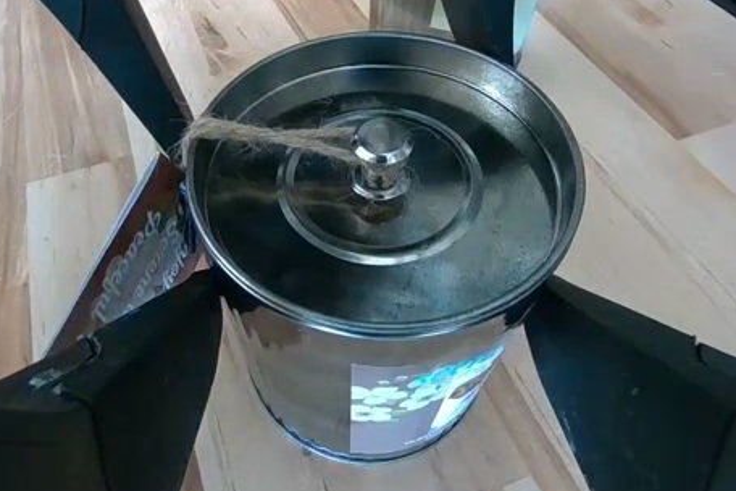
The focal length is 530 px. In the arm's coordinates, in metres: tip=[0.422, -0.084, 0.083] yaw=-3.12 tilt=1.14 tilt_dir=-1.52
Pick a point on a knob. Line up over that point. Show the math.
Knob: pixel (375, 155)
Going straight down, the gripper lands at: (376, 307)
Offset right in the image ≈ 0.000 m
Offset up in the image ≈ 0.012 m
Image right, in the arm's axes = (cos(yaw), sin(yaw)) = (cos(-3.12), sin(-3.12)) = (-1.000, -0.022)
Image up, in the arm's axes = (-sin(yaw), cos(yaw)) = (0.022, -1.000)
Move = offset right × image right + offset up × image up = 0.000 × (-1.000, -0.022) + 0.012 × (0.022, -1.000) = (0.000, -0.012) m
New position = tip + move = (0.422, -0.084) + (0.000, -0.012) = (0.422, -0.096) m
Length of the move = √(0.000² + (-0.012)²) = 0.012 m
Lined up before the move (within 0.02 m)? 0.012 < 0.02, so yes
